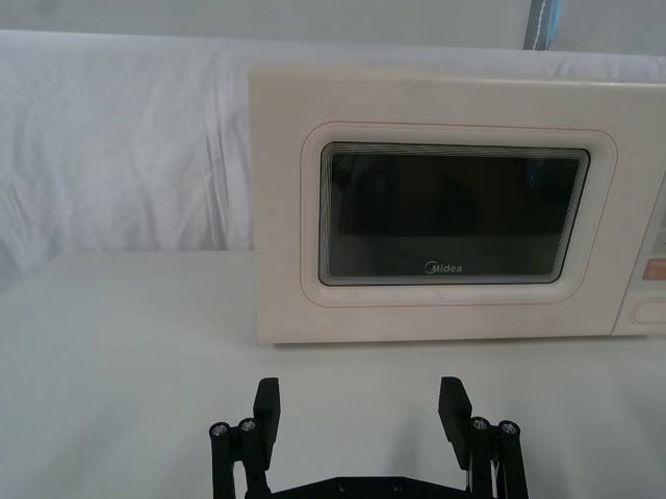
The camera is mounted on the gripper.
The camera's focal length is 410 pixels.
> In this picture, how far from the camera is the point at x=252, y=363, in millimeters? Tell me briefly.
Looking through the camera, the point at x=252, y=363 is about 386 mm away.
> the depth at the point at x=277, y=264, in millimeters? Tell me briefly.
The camera is separated from the point at x=277, y=264 by 347 mm.
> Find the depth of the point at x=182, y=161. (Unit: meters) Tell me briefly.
The camera sees the point at x=182, y=161 at a depth of 0.643 m.
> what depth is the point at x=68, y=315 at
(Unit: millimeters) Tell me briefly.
The depth of the point at x=68, y=315 is 450 mm.
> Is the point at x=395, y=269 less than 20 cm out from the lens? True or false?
false
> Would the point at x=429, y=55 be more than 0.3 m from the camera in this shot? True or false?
true
